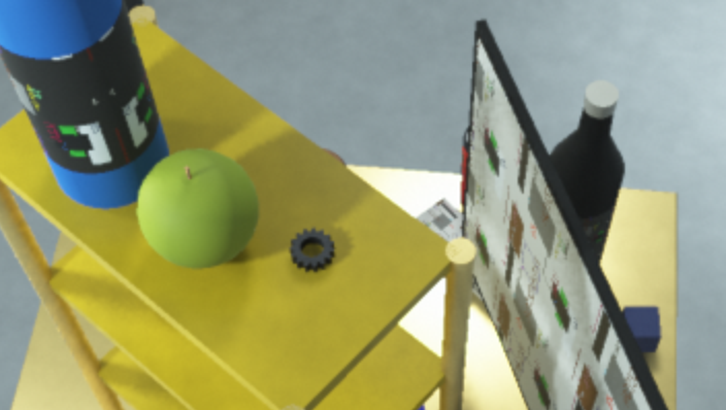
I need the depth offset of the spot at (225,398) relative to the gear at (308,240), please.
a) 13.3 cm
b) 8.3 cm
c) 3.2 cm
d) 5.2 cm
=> a
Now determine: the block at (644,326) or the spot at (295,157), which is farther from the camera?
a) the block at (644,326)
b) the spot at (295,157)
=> a
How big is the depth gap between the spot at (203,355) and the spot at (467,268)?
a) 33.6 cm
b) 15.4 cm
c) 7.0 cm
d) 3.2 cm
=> b
